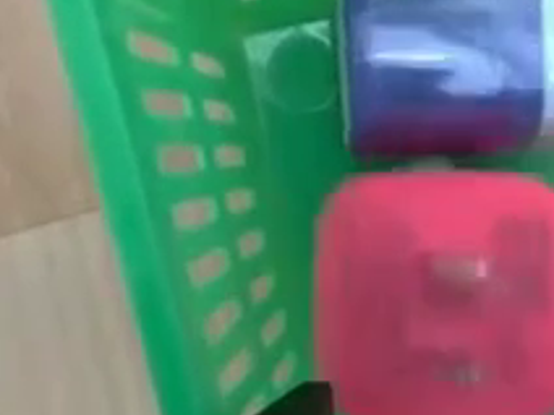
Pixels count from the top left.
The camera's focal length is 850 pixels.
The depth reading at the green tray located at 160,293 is 9.3 cm.
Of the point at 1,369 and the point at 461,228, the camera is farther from the point at 1,369.
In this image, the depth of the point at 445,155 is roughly 13.0 cm.
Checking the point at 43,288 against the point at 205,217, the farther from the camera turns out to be the point at 43,288.
